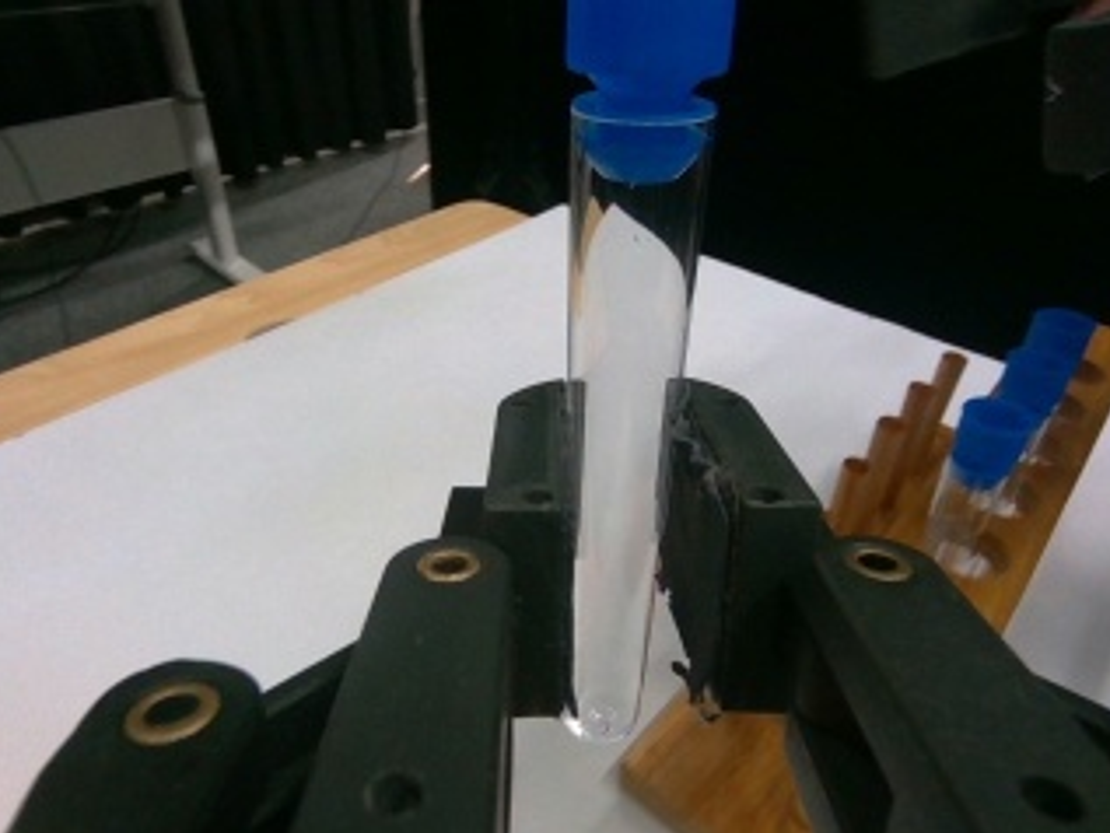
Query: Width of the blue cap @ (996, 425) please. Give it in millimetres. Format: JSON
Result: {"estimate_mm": 15}
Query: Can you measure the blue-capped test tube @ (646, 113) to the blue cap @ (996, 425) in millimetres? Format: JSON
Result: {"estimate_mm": 156}
